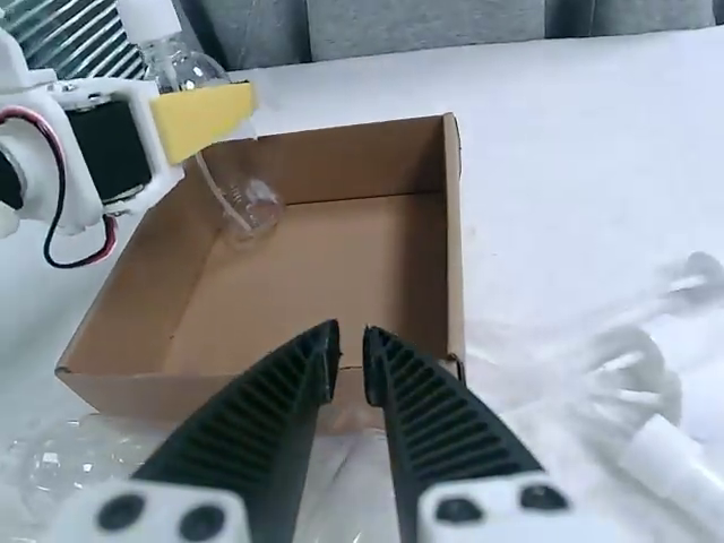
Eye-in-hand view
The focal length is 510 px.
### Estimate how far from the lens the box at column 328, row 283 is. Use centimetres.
27.4 cm

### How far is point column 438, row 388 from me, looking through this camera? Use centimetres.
10.9 cm

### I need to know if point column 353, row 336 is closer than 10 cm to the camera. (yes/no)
No

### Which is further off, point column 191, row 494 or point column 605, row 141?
Point column 605, row 141

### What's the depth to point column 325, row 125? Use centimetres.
39.0 cm

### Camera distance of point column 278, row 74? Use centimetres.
45.9 cm

